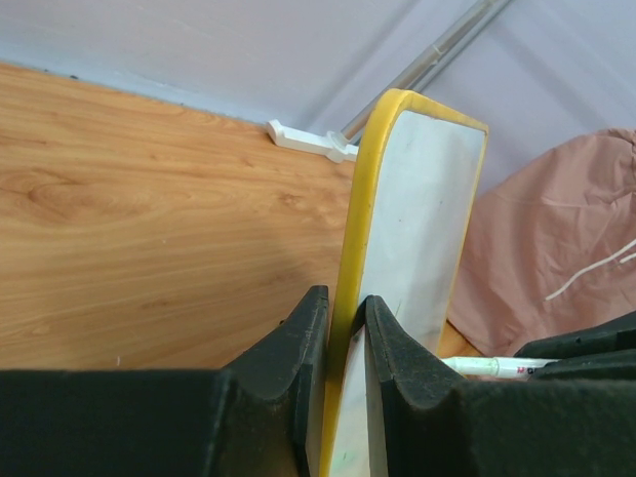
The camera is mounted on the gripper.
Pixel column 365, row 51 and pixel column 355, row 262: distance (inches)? approximately 28 in
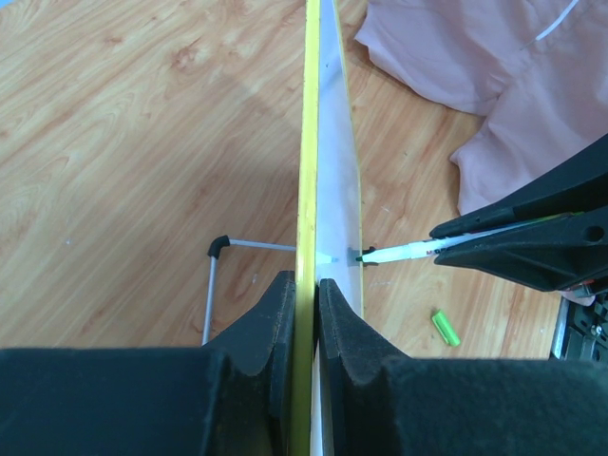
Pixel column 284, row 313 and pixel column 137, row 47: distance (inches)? approximately 17 in
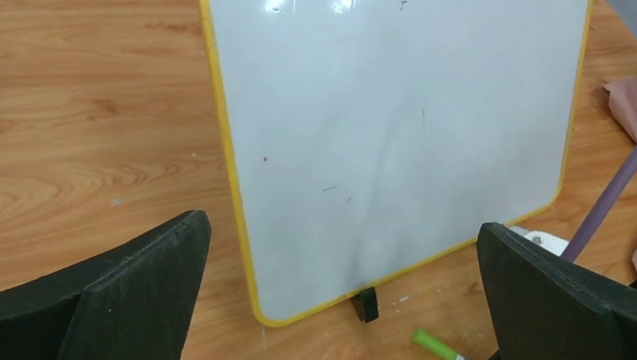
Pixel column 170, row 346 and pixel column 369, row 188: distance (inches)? approximately 10 in
